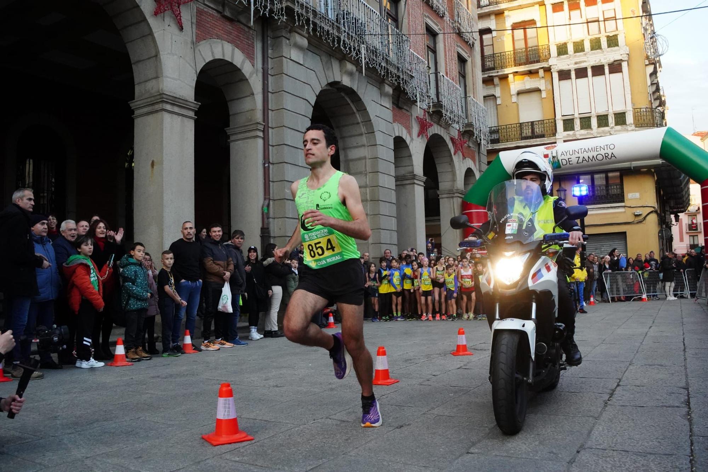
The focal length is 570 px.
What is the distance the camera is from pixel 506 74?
3122 cm

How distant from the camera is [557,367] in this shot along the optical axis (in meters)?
4.21

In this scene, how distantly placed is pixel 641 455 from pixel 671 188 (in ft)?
112

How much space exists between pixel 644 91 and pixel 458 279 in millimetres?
19828

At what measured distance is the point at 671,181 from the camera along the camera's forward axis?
30.5 meters

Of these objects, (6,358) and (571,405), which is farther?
(6,358)

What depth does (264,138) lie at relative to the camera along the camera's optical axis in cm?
1252

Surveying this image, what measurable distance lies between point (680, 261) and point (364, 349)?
20614 mm

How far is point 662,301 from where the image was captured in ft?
60.1

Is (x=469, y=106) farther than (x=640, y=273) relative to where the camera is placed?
Yes

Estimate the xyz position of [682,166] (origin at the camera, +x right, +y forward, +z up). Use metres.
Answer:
(9.66, 16.88, 2.04)

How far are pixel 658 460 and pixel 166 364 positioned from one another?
5776 mm

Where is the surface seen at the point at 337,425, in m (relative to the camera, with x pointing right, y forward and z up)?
(-0.11, 3.85, -1.27)

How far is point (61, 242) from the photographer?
7453mm

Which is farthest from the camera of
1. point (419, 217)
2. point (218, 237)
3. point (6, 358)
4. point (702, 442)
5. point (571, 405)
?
point (419, 217)

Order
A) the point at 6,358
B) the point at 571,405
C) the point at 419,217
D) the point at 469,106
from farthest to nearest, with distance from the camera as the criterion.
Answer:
the point at 469,106 > the point at 419,217 > the point at 6,358 > the point at 571,405

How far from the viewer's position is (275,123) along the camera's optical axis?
1274cm

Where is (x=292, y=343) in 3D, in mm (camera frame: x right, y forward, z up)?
(-957, 8898, -1673)

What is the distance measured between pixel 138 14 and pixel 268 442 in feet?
29.0

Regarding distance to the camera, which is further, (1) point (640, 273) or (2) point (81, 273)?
(1) point (640, 273)

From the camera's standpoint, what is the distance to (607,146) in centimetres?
1855

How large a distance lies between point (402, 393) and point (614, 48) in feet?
95.4

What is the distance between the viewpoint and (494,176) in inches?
760
